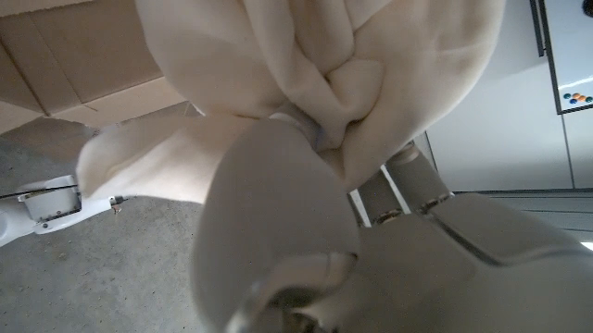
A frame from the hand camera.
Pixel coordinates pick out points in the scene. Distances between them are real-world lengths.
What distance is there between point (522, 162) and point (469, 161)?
0.34 m
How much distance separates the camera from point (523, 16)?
1.35 m
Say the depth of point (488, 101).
1.65 m
